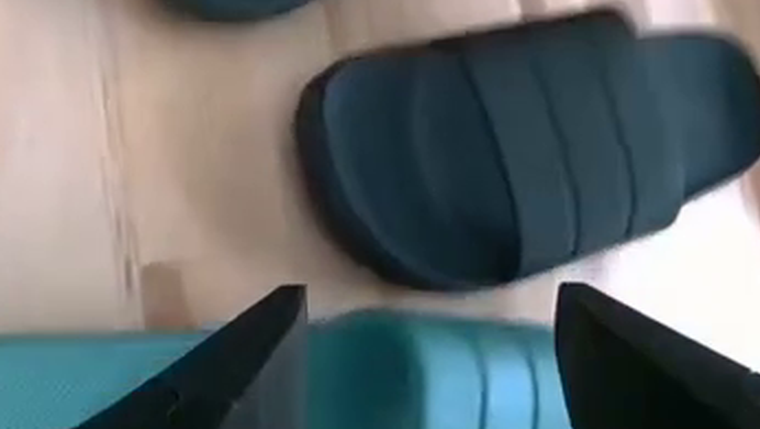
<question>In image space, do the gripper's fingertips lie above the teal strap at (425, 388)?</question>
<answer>Yes</answer>
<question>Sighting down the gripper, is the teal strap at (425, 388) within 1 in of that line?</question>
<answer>No</answer>
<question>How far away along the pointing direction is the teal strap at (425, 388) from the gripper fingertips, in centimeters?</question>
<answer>5.8</answer>
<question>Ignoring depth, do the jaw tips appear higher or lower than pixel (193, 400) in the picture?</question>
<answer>Higher</answer>
